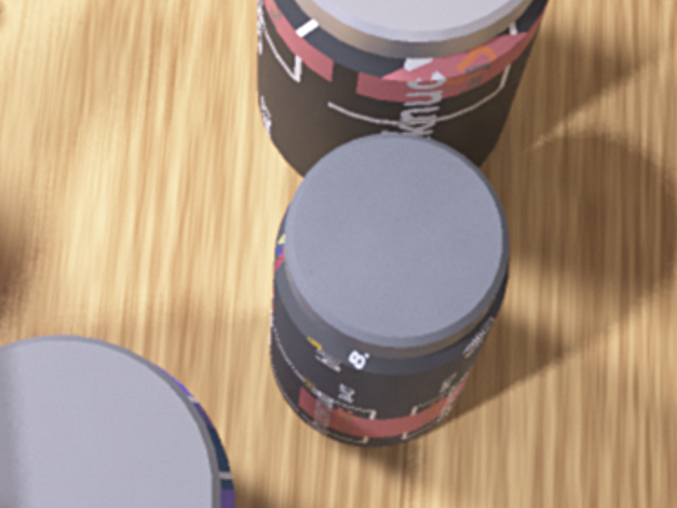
The 3D distance between the surface at (x=31, y=420) and the jar at (x=385, y=287) comes to 3.6 inches.
In camera coordinates, the jar at (x=385, y=287) has a depth of 18.2 inches.
From the viewpoint of this photo, the surface at (x=31, y=420) is 18.0 inches away.
The depth of the surface at (x=627, y=136) is 23.7 inches.
